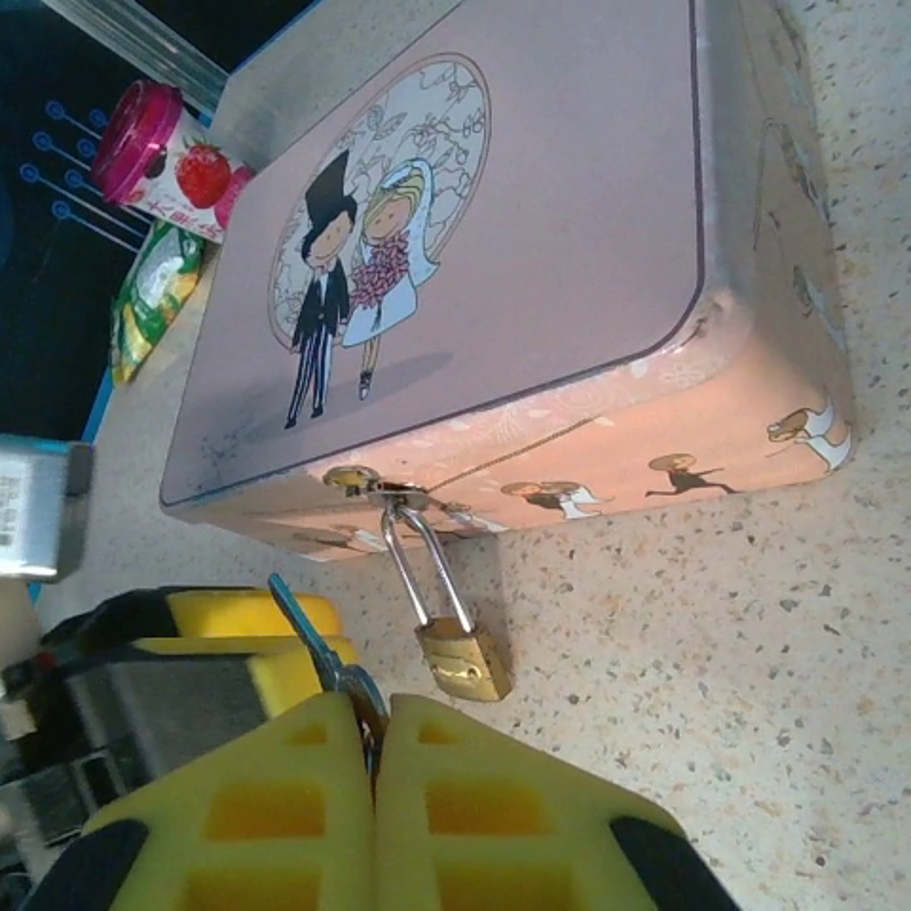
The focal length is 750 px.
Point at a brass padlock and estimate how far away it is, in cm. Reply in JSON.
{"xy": [458, 646], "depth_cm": 25.0}
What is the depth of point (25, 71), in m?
0.729
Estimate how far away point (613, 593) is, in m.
0.237
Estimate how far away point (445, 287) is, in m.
0.217
